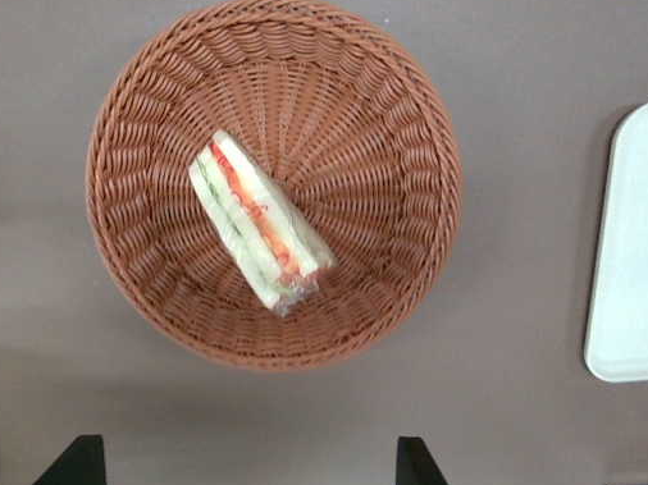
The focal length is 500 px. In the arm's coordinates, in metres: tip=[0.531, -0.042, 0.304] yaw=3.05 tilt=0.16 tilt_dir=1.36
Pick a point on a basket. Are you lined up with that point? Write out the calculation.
Basket: at (391, 123)
Spot straight below the gripper: (276, 278)
Error right in the picture ≈ 0.090 m
Error up in the picture ≈ 0.098 m
Picture right, in the arm's axes = (cos(yaw), sin(yaw)) = (cos(3.05), sin(3.05)) = (-0.996, 0.091)
Picture up, in the arm's axes = (-sin(yaw), cos(yaw)) = (-0.091, -0.996)
Move = error right · picture right + error up · picture up = 0.090 · (-0.996, 0.091) + 0.098 · (-0.091, -0.996) = (-0.099, -0.089) m
Target = tip + move = (0.531, -0.042) + (-0.099, -0.089) = (0.432, -0.131) m
Length of the move = √((-0.099)² + (-0.089)²) = 0.133 m
Lined up (within 0.02 m)? 0.133 ≥ 0.02, so no
